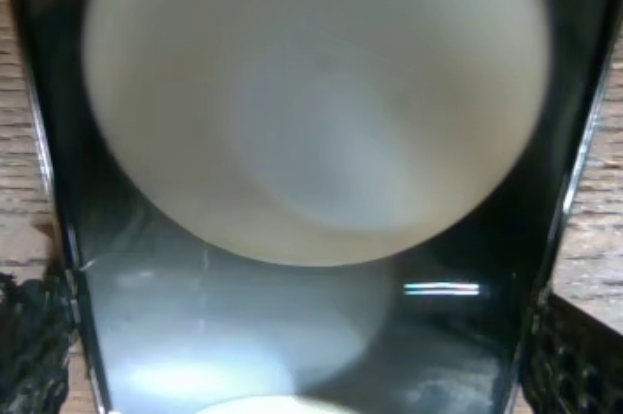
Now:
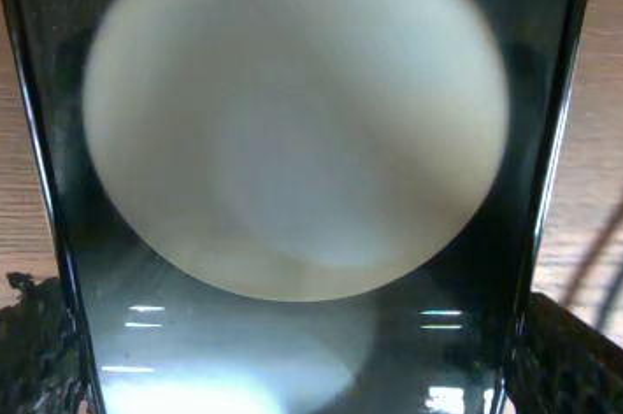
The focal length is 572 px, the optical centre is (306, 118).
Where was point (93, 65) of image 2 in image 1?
moved
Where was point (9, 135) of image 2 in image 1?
out of view
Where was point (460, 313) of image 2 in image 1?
moved
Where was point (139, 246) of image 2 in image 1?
moved
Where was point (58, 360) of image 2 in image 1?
on the gripper
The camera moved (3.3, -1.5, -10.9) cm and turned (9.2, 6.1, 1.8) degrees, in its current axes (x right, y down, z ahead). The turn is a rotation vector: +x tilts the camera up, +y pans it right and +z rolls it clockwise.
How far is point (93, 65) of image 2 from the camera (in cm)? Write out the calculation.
Match in image 1: it moved, so can't triangulate
Estimated depth ≈ 7.4 cm
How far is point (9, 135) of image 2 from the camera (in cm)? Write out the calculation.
Match in image 1: out of view, so can't triangulate
Estimated depth ≈ 17.7 cm
